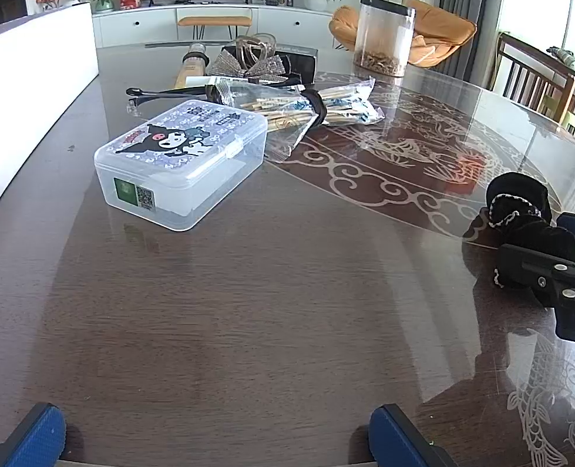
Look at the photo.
<question>I want to know how far pixel column 125, row 6 is from the camera. [cm] Reply in plain English.</question>
<answer>The distance from the camera to pixel column 125, row 6 is 223.7 centimetres.</answer>
<question>Estimate how far from the lens pixel column 61, row 128 is. [cm] Reply in plain English.</question>
<answer>Pixel column 61, row 128 is at a depth of 25.9 centimetres.</answer>
<question>Tell me how far into the scene pixel column 360, row 294 sits, measured from the camera. [cm] Reply in plain English.</question>
<answer>The camera sees pixel column 360, row 294 at a depth of 15.9 centimetres.</answer>
